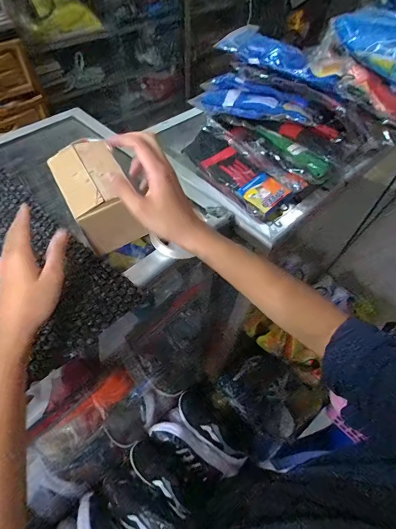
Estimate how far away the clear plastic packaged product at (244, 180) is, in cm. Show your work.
Endpoints: (194, 138), (282, 214)
Real size: about 21.1 cm
Size in the image = sqrt((282 - 194)^2 + (214 - 138)^2) = 116 px
Focal length: about 320 px
Distance = focal length * real size / size in the image = 320 * 21.1 / 116 = 58.2 cm
